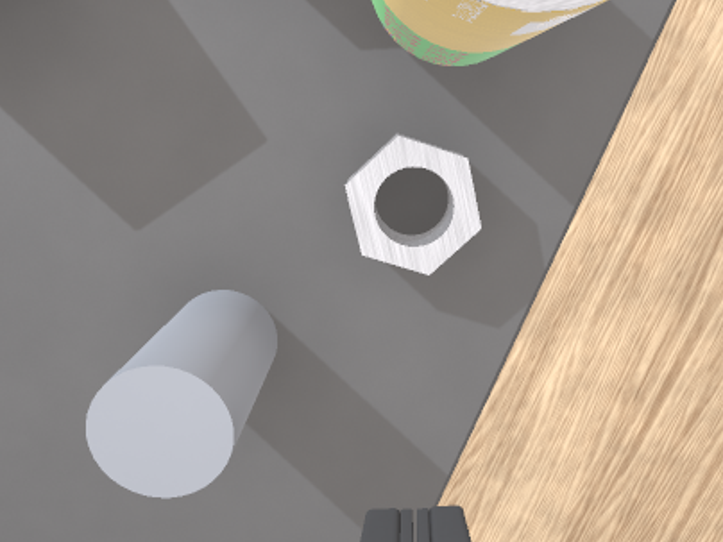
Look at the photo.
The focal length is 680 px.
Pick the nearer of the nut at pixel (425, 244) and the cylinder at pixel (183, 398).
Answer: the cylinder
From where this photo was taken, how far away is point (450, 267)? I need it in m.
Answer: 0.235 meters
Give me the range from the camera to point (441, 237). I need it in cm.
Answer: 21.2 centimeters
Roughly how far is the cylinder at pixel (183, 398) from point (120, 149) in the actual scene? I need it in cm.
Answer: 9.8 centimeters
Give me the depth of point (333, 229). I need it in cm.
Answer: 23.4 centimeters
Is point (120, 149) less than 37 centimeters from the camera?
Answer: yes
